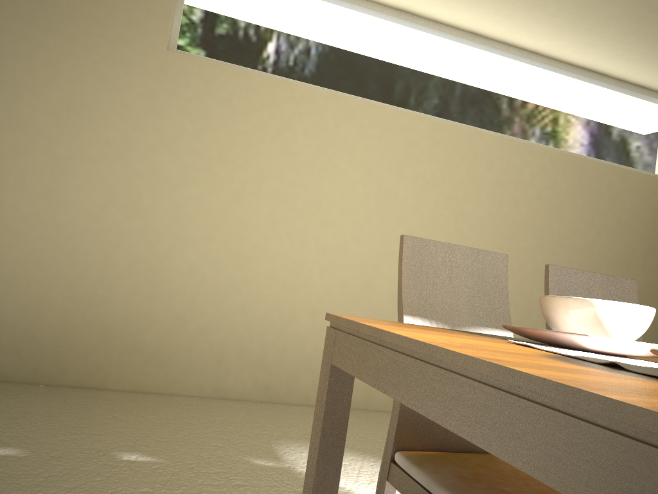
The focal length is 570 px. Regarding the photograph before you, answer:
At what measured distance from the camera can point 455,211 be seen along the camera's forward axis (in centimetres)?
435

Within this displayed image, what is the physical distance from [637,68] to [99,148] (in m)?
4.25

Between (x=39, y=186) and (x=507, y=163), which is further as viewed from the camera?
(x=507, y=163)

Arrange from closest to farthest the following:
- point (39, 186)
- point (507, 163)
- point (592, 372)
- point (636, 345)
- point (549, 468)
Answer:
point (549, 468) < point (592, 372) < point (636, 345) < point (39, 186) < point (507, 163)

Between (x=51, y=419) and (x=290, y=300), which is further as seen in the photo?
(x=290, y=300)

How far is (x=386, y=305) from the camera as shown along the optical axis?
4.16 metres

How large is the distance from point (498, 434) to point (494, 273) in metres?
1.05

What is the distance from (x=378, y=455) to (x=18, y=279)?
2.34 meters

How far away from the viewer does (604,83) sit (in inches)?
195

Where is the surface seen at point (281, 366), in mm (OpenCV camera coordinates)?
(-324, 822, 3909)

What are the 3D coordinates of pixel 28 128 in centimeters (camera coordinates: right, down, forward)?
(-182, -72, 345)

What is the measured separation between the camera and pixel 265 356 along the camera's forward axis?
388 centimetres

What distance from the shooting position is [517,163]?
4.53 metres

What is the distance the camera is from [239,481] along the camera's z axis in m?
2.35

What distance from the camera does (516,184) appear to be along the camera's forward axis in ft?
14.9

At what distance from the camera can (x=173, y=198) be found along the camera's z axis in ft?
12.2

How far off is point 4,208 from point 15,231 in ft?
0.49

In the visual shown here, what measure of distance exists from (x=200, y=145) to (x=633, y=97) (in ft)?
12.6

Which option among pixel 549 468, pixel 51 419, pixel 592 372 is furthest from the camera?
pixel 51 419

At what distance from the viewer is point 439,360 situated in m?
0.80

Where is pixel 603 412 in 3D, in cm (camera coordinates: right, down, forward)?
(24, 15, 50)

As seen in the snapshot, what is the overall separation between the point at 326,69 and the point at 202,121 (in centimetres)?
102

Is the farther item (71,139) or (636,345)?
(71,139)
